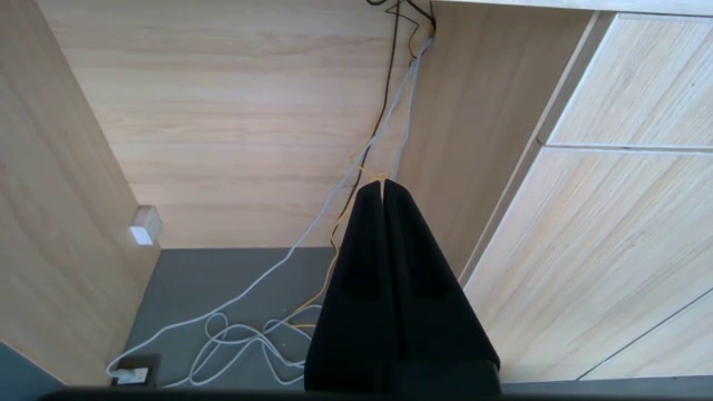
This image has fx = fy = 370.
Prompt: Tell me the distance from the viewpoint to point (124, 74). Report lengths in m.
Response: Somewhere near 0.785 m.

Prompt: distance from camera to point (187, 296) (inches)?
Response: Somewhere near 43.3 in.

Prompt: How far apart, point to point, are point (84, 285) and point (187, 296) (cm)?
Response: I get 29.4 cm.

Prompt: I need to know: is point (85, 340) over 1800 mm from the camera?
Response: No.

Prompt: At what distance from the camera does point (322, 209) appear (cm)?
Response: About 111.1 cm.

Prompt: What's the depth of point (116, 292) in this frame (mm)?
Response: It's roughly 962 mm from the lens.

